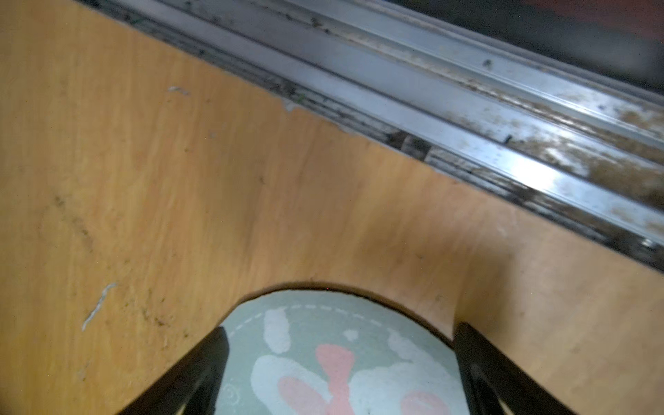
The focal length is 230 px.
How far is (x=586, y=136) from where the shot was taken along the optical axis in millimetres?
74

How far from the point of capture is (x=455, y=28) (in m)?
0.08

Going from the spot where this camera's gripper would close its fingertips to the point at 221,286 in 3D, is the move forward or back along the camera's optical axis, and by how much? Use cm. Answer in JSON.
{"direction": "forward", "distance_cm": 3.0}

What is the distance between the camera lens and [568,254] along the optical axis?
76 mm

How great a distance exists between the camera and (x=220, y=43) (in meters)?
0.11

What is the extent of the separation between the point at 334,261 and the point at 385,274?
0.02 metres

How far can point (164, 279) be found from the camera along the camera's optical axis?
139 millimetres

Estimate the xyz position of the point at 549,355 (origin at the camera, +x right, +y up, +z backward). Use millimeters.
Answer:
(76, -48, -81)

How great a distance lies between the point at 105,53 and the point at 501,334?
0.22 m

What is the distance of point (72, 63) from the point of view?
0.437 feet

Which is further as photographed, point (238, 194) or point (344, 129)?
point (238, 194)

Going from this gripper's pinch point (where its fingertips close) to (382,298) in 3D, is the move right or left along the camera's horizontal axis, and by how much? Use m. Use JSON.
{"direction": "right", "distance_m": 0.020}

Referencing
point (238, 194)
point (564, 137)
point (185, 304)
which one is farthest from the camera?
point (185, 304)

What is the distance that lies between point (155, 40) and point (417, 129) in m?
0.13

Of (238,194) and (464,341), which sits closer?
(464,341)

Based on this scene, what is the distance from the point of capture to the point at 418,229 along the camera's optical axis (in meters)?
0.09

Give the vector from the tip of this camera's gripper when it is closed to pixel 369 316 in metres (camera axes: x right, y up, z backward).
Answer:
(0.015, 0.008, -0.002)

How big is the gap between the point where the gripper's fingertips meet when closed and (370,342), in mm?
16

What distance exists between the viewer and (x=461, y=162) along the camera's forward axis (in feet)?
0.27

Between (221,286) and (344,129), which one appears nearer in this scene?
(344,129)

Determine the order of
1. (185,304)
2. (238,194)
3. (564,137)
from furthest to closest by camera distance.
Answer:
(185,304)
(238,194)
(564,137)

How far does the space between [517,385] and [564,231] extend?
47 mm

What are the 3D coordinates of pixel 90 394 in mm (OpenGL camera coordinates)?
(-198, -143, -189)

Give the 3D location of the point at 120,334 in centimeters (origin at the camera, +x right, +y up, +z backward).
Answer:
(-14.8, -8.3, -16.2)

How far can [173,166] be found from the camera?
0.402ft

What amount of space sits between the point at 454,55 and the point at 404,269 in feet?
0.25

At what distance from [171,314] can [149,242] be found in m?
0.04
